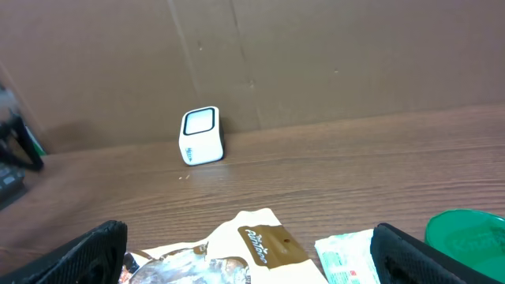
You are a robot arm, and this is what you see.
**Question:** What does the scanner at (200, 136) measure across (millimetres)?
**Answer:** 95mm

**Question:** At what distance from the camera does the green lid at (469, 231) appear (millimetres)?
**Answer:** 184mm

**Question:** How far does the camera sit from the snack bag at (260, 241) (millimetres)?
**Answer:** 297mm

